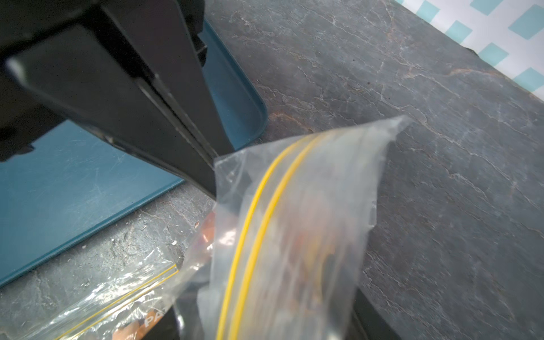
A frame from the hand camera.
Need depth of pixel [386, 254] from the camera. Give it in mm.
About 187 millimetres from the camera.
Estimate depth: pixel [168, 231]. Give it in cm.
About 18.8 centimetres.
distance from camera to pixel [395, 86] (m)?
Somewhere near 0.262 metres.
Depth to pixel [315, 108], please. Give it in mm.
Approximately 246 millimetres.
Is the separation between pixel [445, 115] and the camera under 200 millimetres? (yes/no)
no
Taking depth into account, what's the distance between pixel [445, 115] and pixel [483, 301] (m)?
0.194 metres or so.
